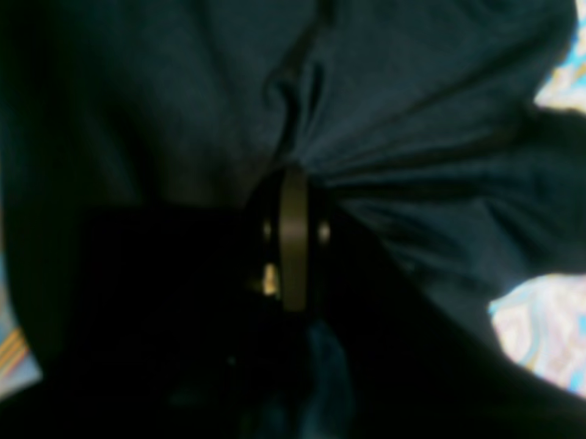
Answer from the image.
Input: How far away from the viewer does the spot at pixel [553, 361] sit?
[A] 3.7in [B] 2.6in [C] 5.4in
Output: C
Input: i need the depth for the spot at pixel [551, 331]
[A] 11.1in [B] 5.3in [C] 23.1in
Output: B
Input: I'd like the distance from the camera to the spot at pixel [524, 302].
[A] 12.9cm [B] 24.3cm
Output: A
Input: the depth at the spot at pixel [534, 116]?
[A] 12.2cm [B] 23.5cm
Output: A
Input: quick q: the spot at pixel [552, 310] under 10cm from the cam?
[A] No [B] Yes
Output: A
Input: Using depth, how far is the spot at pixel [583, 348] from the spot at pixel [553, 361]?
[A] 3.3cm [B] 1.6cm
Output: B
